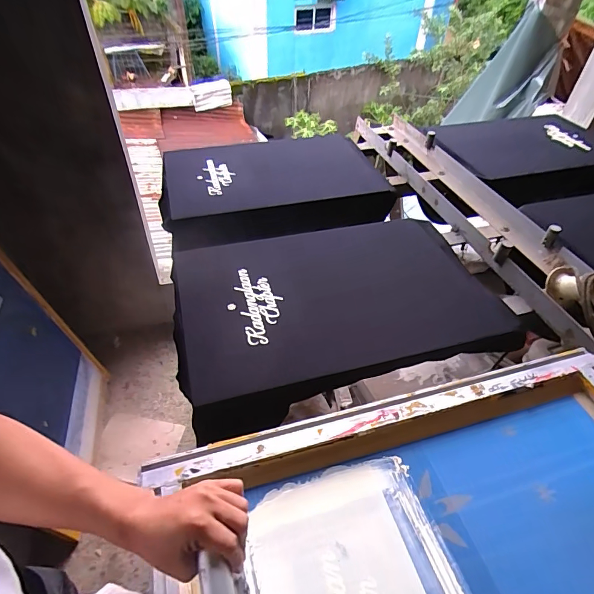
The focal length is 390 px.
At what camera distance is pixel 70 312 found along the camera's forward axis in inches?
69.48

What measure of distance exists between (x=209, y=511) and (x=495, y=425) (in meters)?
0.455

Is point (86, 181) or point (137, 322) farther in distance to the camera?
point (137, 322)

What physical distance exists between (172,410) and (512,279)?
1.330 metres

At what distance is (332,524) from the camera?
0.504m

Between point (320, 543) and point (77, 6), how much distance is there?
1.400 metres

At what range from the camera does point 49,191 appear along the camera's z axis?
142.2cm

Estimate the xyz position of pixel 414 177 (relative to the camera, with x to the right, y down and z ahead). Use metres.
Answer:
(0.357, -0.365, 1.185)

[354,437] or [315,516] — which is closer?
[315,516]

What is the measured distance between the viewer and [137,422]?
157.3 cm

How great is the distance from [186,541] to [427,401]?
1.310 feet

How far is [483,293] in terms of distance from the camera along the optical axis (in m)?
0.865

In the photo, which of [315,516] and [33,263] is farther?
[33,263]

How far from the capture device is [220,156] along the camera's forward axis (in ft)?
4.162

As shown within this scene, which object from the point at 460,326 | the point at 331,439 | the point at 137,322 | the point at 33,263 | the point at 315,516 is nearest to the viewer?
the point at 315,516

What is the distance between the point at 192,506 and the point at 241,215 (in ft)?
2.732

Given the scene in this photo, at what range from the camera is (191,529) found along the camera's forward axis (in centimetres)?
35.7

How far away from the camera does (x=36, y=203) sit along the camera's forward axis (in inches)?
57.32

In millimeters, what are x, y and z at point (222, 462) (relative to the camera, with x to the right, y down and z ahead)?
(-102, 226, 533)

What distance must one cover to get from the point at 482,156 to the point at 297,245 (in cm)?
121.3

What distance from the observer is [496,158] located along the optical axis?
5.578 feet

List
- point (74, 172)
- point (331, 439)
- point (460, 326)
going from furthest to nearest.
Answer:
1. point (74, 172)
2. point (460, 326)
3. point (331, 439)

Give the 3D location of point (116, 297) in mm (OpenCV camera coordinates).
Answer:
(-818, 4, 1762)
